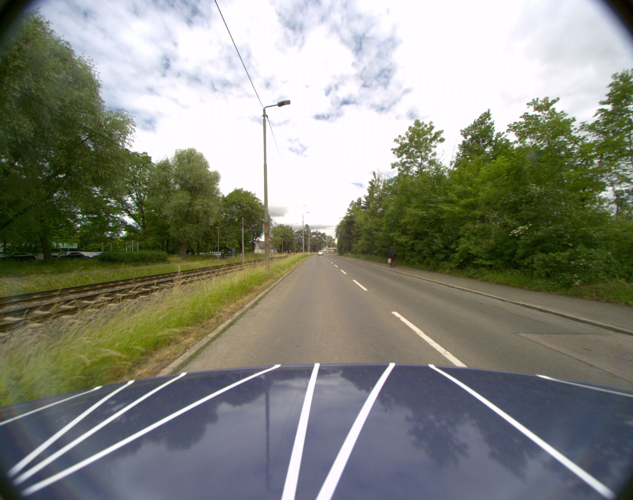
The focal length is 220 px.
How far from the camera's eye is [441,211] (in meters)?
13.1

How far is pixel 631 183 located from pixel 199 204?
38537 millimetres

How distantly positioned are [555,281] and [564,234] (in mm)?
1550

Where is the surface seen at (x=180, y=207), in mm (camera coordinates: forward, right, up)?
(32197, -19874, 6469)

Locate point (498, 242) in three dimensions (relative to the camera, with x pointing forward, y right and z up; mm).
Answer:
(9831, 7992, 438)

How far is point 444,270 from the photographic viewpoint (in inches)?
517

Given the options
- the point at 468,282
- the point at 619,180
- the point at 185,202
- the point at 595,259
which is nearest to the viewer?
the point at 619,180

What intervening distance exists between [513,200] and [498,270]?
3.14m

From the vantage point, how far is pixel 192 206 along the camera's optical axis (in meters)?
34.3

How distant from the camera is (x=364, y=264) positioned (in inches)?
999

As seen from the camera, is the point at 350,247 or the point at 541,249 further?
the point at 350,247

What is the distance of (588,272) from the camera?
21.2ft

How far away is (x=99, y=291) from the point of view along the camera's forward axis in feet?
34.3

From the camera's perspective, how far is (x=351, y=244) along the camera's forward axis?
51.0 meters

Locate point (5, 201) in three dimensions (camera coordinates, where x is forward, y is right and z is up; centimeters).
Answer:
(1372, -1925, 313)

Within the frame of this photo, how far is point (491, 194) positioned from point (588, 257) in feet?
18.6

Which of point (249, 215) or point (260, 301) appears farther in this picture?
point (249, 215)

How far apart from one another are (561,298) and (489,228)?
512 cm

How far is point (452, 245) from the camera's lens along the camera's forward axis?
1261 cm

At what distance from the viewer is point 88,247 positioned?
70619 millimetres

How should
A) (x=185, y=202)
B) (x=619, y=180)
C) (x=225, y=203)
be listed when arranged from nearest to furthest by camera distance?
(x=619, y=180) < (x=185, y=202) < (x=225, y=203)

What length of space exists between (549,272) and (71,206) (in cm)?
2683

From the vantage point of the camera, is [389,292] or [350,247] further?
[350,247]
